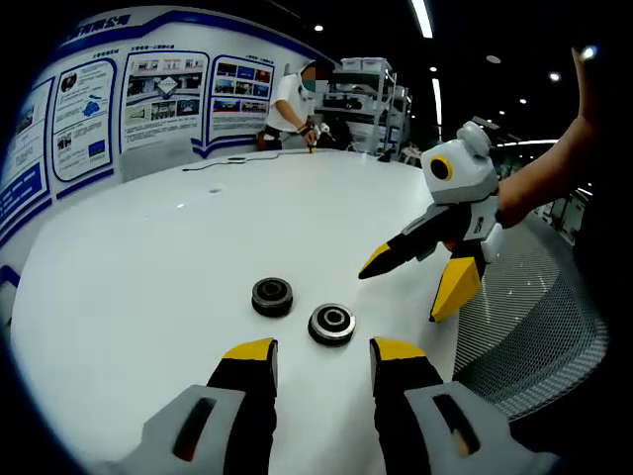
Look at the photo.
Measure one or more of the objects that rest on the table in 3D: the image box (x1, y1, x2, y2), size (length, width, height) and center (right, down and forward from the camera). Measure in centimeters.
black metal bearing: [308, 303, 355, 346]; [4.0, 4.0, 2.1]; [1.5, 8.4, 18.4] cm
black metal bearing: [251, 277, 293, 317]; [3.9, 3.9, 2.1]; [-4.6, 6.3, 21.0] cm

